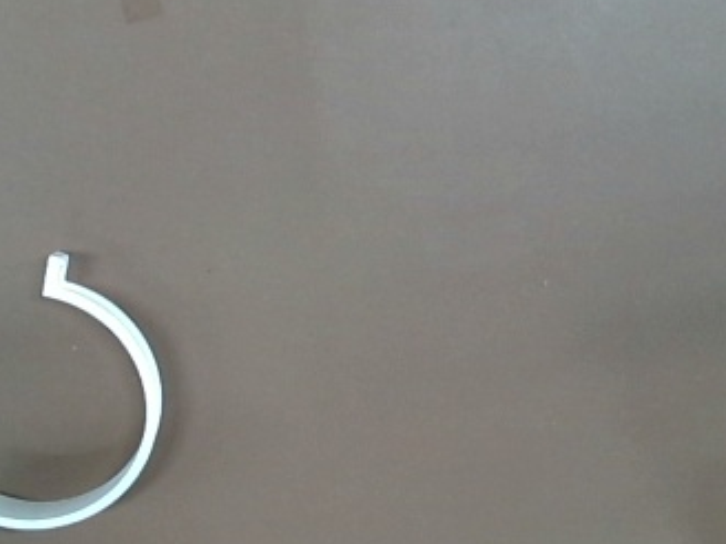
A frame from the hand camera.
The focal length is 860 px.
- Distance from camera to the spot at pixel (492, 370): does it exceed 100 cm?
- No.
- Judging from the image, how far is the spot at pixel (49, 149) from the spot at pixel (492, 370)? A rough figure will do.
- 32 cm.
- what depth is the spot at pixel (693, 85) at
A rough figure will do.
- 56 cm.
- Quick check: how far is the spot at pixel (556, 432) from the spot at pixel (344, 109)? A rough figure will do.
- 26 cm.
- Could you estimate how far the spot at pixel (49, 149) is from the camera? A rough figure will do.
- 52 cm.
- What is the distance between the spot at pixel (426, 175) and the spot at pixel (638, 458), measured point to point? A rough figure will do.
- 24 cm.
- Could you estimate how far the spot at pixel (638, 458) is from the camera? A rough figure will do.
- 60 cm.
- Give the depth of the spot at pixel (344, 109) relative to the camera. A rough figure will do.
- 54 cm.
